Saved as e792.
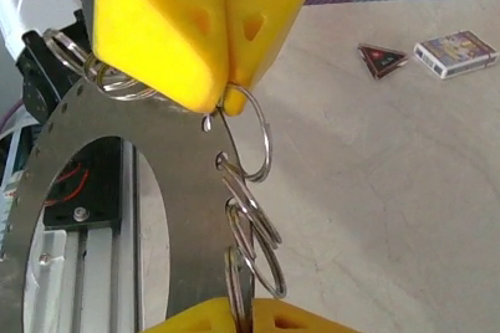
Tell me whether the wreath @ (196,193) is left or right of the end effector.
Left
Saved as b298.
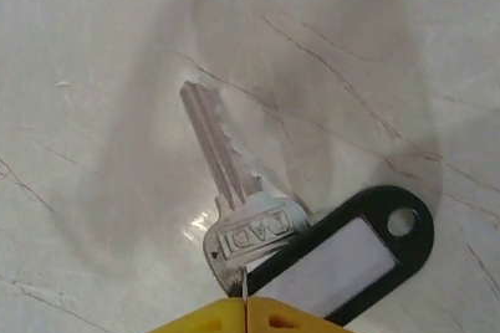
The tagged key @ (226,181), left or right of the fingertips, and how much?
0.2 in left
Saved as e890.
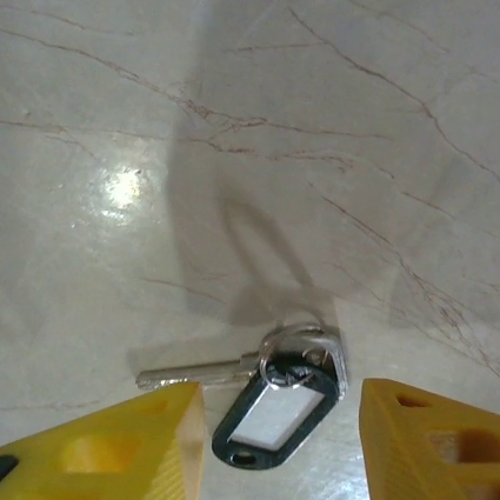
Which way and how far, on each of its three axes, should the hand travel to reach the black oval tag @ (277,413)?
0.0 in left, 1.0 in down, 0.8 in forward
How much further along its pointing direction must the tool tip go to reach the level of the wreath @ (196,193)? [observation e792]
Roughly 1.2 in
